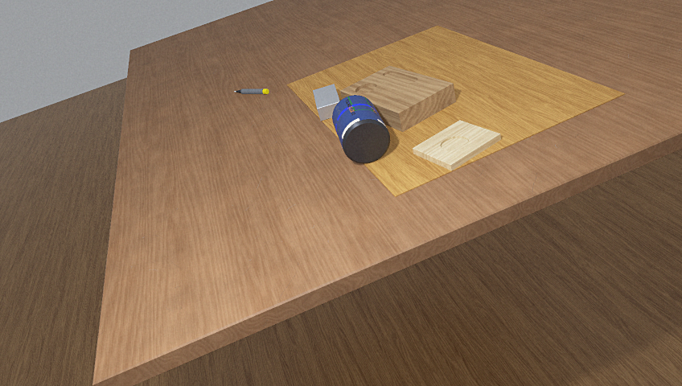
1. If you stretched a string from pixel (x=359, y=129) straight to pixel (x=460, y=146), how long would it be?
150 millimeters.
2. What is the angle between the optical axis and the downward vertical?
58 degrees.
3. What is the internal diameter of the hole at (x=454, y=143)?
42 millimeters.
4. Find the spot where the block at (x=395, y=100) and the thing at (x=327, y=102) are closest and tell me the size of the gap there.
6 millimeters.
